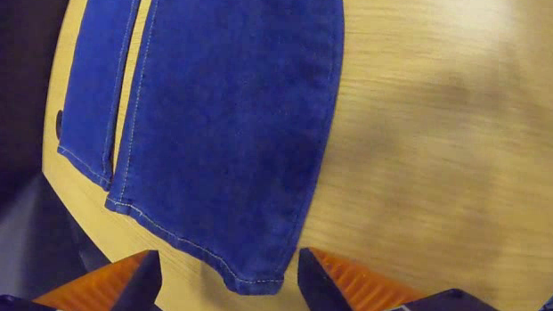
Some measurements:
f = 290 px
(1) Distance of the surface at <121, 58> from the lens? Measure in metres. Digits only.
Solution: 0.246
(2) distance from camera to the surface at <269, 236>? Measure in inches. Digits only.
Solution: 6.1
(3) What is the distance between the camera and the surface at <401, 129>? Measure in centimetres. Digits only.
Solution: 12.3
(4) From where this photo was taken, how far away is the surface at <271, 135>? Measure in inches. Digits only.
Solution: 6.1
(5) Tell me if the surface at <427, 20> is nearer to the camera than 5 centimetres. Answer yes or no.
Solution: no
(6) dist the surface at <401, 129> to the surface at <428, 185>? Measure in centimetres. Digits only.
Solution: 3.2
